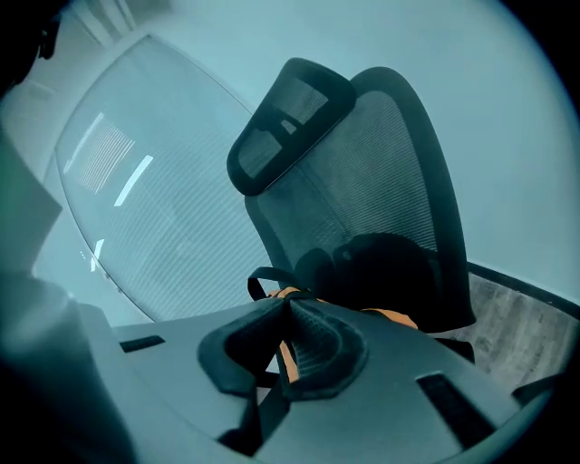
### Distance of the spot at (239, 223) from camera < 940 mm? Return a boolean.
true

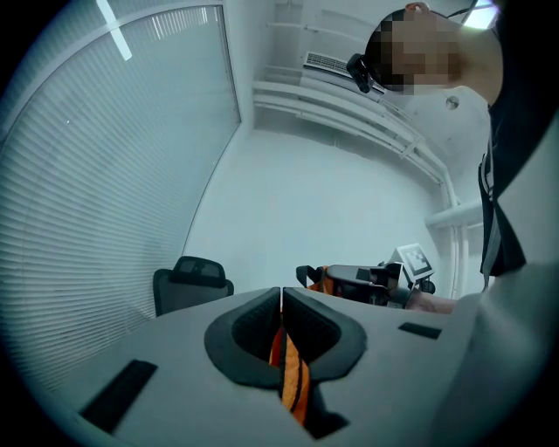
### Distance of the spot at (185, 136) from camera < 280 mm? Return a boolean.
false

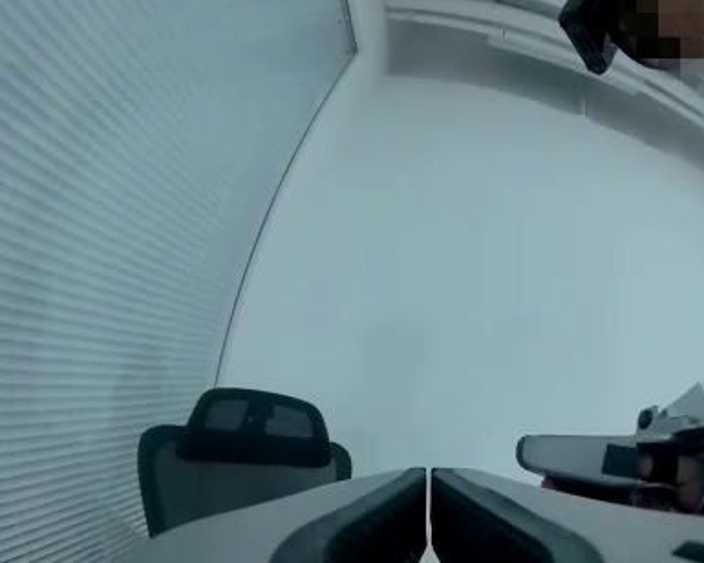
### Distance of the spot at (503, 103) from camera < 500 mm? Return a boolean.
false

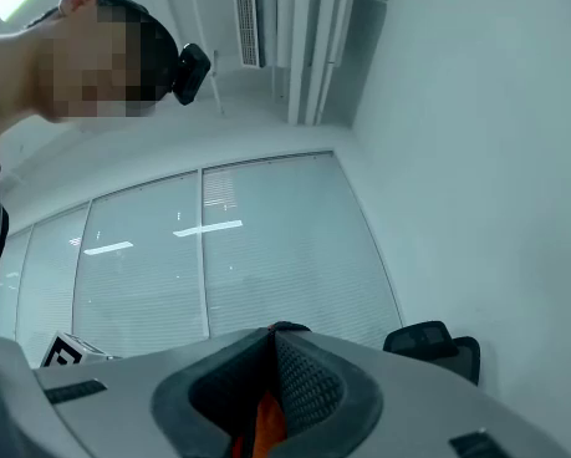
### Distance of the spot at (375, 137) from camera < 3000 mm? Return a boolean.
true

